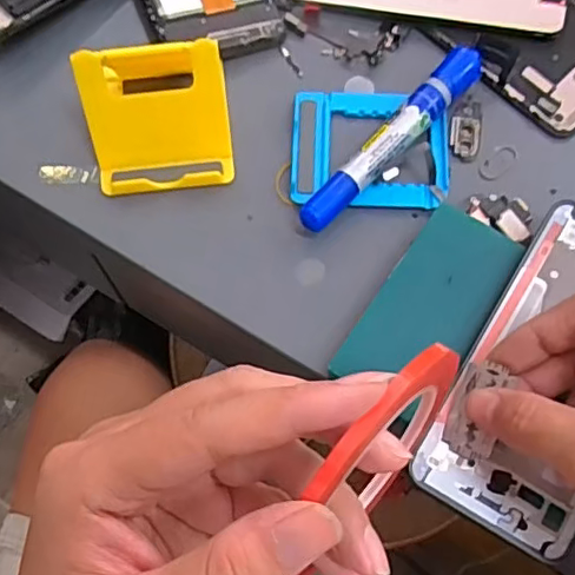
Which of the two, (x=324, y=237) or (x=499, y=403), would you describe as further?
(x=324, y=237)

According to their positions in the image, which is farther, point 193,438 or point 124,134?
point 124,134

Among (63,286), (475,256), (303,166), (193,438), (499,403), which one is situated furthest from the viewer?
(63,286)

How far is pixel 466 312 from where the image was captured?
32.0 centimetres

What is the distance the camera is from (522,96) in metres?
0.381

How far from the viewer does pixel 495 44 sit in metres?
0.375

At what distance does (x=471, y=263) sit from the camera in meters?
0.329

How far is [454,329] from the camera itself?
31.8cm

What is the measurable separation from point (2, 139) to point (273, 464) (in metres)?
0.267

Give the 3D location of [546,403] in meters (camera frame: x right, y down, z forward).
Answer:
(0.099, 0.044, 0.250)

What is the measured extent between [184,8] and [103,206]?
12.1 cm

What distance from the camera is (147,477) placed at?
19.4 centimetres

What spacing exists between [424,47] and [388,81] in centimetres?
3.0

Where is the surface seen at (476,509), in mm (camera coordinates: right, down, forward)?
(82, 96, 279)

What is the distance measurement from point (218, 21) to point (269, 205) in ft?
0.372

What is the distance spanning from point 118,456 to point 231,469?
0.048 m

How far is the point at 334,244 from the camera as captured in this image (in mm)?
353

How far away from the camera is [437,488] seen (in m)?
0.283

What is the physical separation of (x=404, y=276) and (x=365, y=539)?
5.74 inches

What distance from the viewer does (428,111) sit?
0.362 m

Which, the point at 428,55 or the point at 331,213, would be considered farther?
the point at 428,55

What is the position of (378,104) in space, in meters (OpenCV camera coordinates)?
(0.051, -0.101, 0.383)

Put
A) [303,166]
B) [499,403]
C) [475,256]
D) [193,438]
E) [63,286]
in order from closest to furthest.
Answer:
[193,438] → [499,403] → [475,256] → [303,166] → [63,286]
